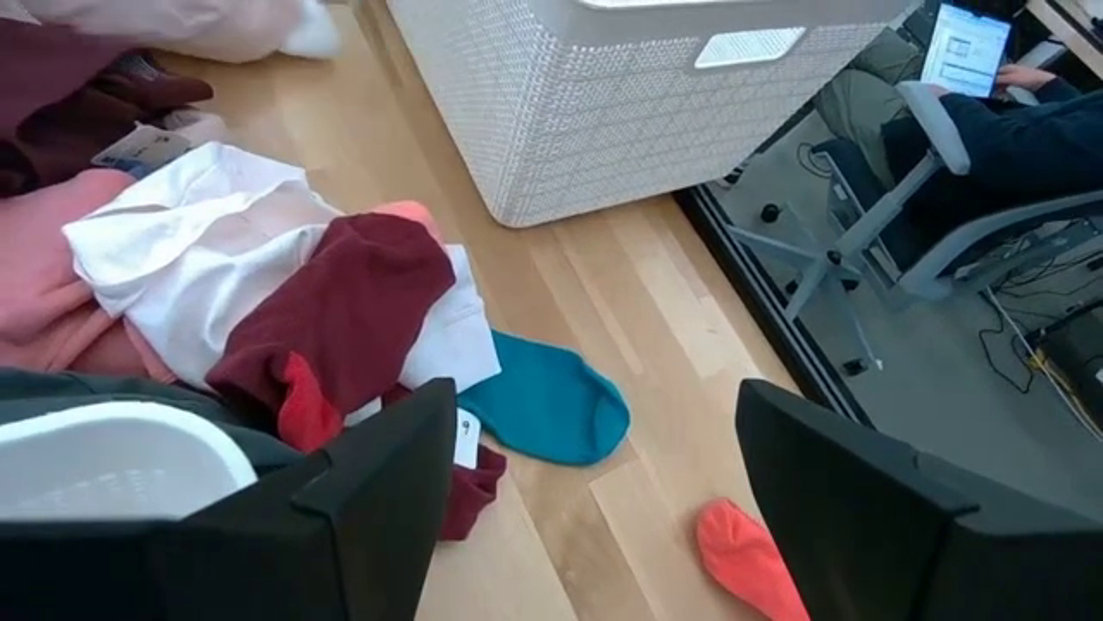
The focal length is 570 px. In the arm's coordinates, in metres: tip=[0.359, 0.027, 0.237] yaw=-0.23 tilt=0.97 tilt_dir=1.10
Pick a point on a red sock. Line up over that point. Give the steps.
Red sock: at (741, 554)
Spot straight below the gripper: (412, 576)
Error right in the image ~ 0.204 m
Error up in the image ~ 0.021 m
Image right, in the arm's axes = (cos(yaw), sin(yaw)) = (cos(-0.23), sin(-0.23)) = (0.974, -0.228)
Image up, in the arm's axes = (-sin(yaw), cos(yaw)) = (0.228, 0.974)
Move = error right * image right + error up * image up = 0.204 * (0.974, -0.228) + 0.021 * (0.228, 0.974) = (0.203, -0.026) m
Goal = tip + move = (0.359, 0.027) + (0.203, -0.026) = (0.562, 0.001) m
Distance to move = sqrt(0.203**2 + (-0.026)**2) = 0.205 m
Lined up to begin with (within 0.02 m)? 0.205 >= 0.02, so no
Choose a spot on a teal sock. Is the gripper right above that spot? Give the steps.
Teal sock: at (548, 406)
Spot straight below the gripper: (412, 576)
Error right in the image ~ 0.078 m
Error up in the image ~ 0.113 m
Image right, in the arm's axes = (cos(yaw), sin(yaw)) = (cos(-0.23), sin(-0.23)) = (0.974, -0.228)
Image up, in the arm's axes = (-sin(yaw), cos(yaw)) = (0.228, 0.974)
Move = error right * image right + error up * image up = 0.078 * (0.974, -0.228) + 0.113 * (0.228, 0.974) = (0.102, 0.092) m
Goal = tip + move = (0.359, 0.027) + (0.102, 0.092) = (0.461, 0.119) m
Distance to move = sqrt(0.102**2 + 0.092**2) = 0.137 m
Lined up (within 0.02 m)? 0.137 >= 0.02, so no
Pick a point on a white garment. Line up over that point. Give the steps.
White garment: at (190, 249)
Spot straight below the gripper: (412, 576)
Error right in the image ~ -0.128 m
Error up in the image ~ 0.108 m
Image right, in the arm's axes = (cos(yaw), sin(yaw)) = (cos(-0.23), sin(-0.23)) = (0.974, -0.228)
Image up, in the arm's axes = (-sin(yaw), cos(yaw)) = (0.228, 0.974)
Move = error right * image right + error up * image up = -0.128 * (0.974, -0.228) + 0.108 * (0.228, 0.974) = (-0.100, 0.134) m
Goal = tip + move = (0.359, 0.027) + (-0.100, 0.134) = (0.259, 0.161) m
Distance to move = sqrt((-0.100)**2 + 0.134**2) = 0.167 m
Lined up to begin with (within 0.02 m)? 0.167 >= 0.02, so no
